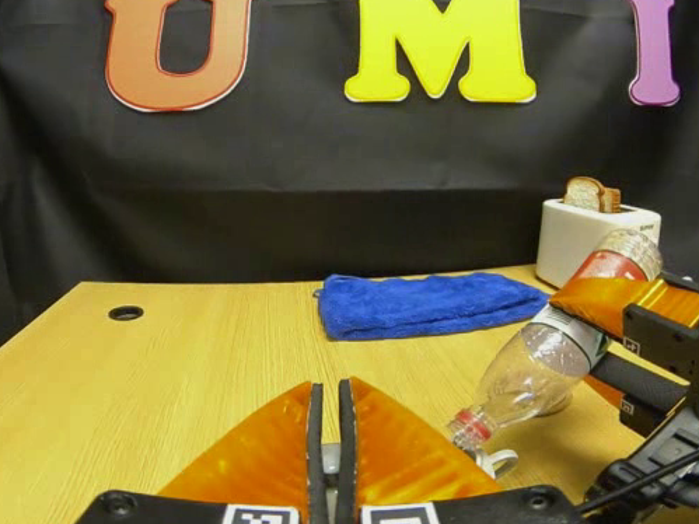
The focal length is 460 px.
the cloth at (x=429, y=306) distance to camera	572 millimeters
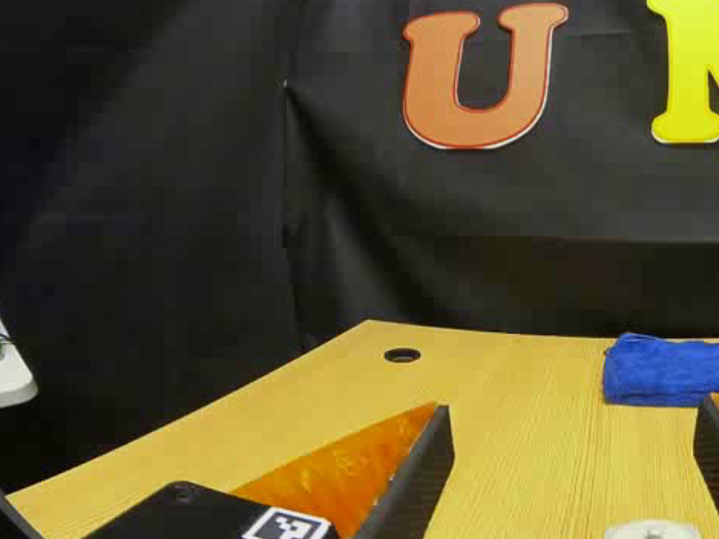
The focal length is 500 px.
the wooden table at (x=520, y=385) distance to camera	544 millimeters
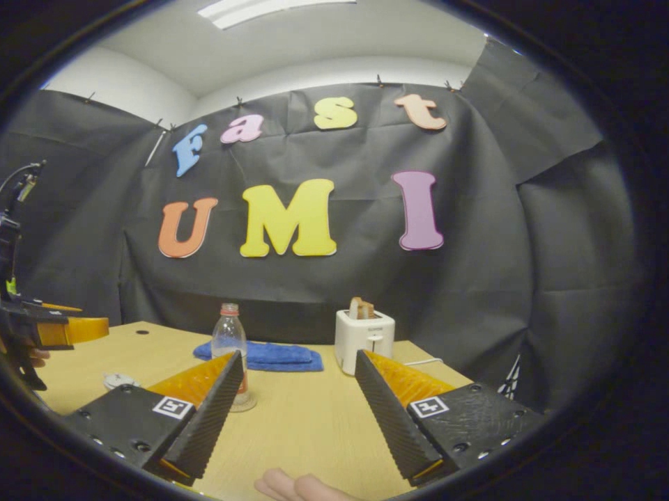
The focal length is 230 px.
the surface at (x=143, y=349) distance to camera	438 millimeters
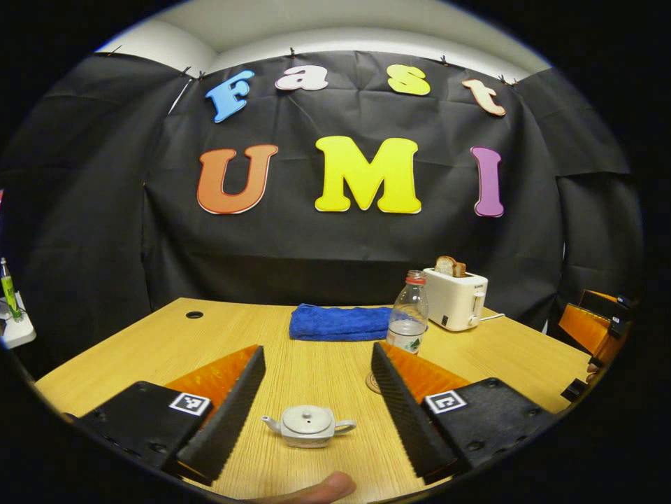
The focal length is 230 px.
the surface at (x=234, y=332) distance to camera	452 millimeters
